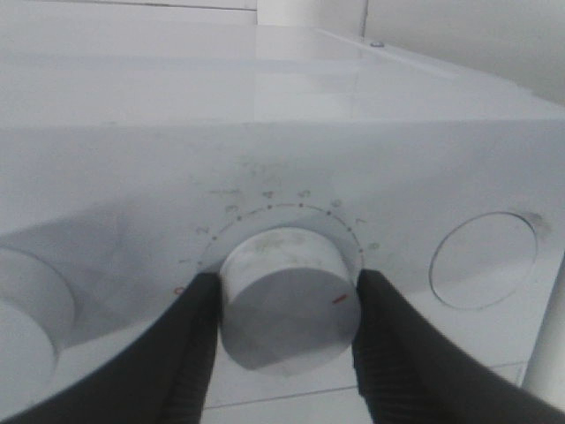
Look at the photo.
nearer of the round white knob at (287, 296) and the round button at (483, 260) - the round white knob
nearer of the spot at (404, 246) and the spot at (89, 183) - the spot at (89, 183)
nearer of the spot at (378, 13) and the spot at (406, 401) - the spot at (406, 401)
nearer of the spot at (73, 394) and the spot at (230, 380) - the spot at (73, 394)
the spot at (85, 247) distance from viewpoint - 11.1 cm
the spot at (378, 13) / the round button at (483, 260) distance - 24.4 cm
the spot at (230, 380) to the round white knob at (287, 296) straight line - 5.1 cm
